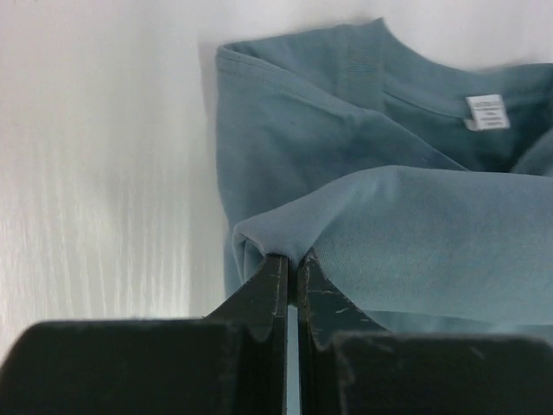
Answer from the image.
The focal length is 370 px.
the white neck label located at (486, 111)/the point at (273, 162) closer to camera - the point at (273, 162)
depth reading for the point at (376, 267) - 14 centimeters
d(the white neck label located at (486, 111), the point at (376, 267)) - 15 centimeters
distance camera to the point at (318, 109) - 20 centimeters
